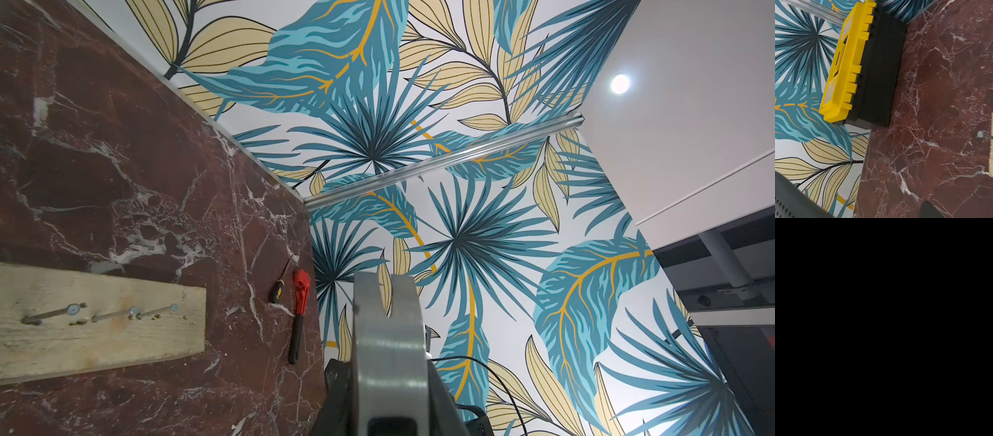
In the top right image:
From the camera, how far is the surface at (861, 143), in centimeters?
81.4cm
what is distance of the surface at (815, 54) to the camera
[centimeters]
76.3cm
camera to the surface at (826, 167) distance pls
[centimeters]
74.4cm
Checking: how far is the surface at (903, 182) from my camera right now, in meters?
0.524m
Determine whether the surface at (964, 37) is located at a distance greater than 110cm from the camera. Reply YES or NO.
NO
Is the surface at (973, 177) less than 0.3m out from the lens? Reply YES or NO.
NO
